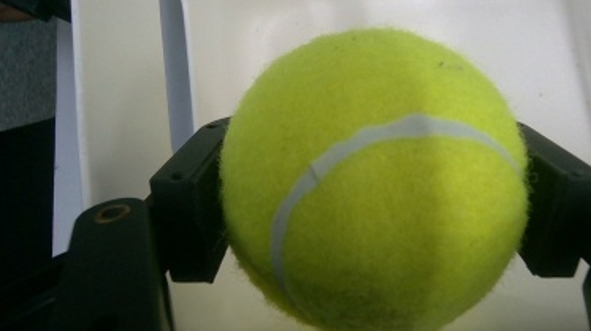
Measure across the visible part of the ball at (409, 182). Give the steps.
Real span: about 6.3 cm
Edge pixels: (222, 182), (526, 182)
Span in pixels = 526 - 222 = 304 px
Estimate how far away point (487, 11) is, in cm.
23.4
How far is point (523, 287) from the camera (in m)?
0.210
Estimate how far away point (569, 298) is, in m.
0.209
